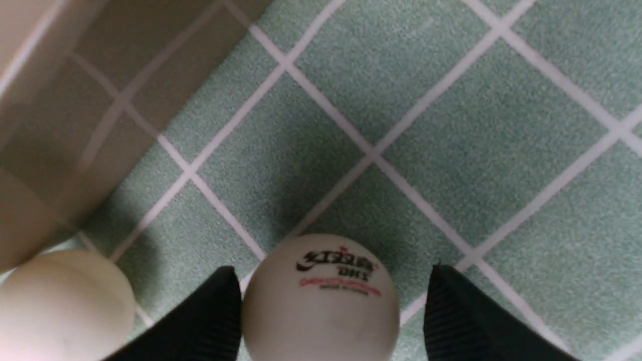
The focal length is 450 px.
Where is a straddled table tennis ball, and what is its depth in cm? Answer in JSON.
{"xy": [321, 306], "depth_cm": 9.9}
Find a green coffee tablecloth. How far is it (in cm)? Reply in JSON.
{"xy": [451, 125], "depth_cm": 12.6}
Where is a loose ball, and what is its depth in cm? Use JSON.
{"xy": [60, 306], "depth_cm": 12.5}
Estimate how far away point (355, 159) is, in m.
0.133
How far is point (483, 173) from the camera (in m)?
0.123
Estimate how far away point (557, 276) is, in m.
0.118
